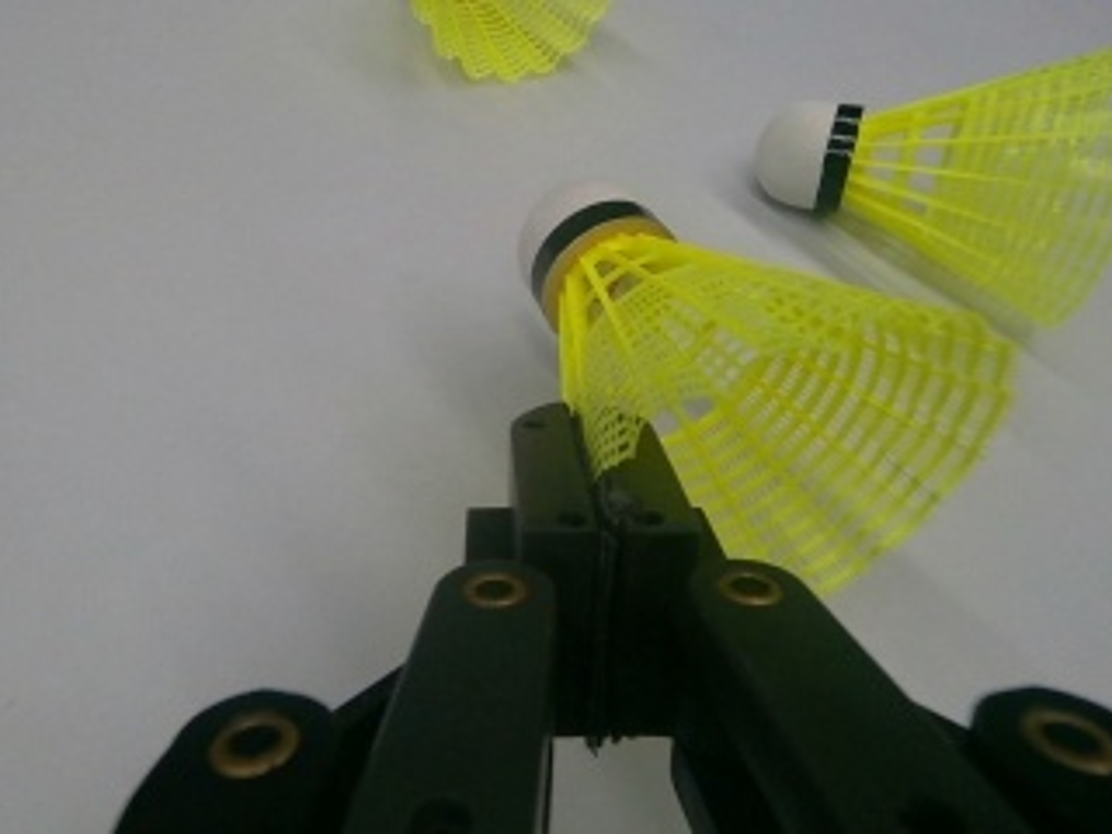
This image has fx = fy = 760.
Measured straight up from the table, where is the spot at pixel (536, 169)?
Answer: Its height is 0.0 cm.
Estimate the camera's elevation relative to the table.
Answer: The camera is at 12.9 cm.
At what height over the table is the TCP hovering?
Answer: The drop is 3.4 cm.
